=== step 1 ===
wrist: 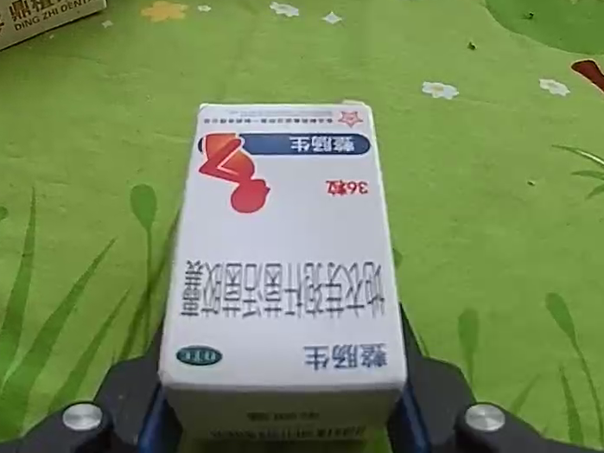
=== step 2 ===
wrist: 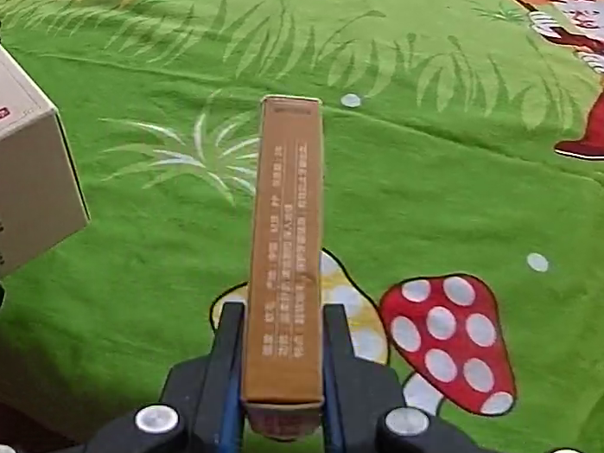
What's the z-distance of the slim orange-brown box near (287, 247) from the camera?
0.109 m.
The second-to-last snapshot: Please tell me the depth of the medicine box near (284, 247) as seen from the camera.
0.097 m.
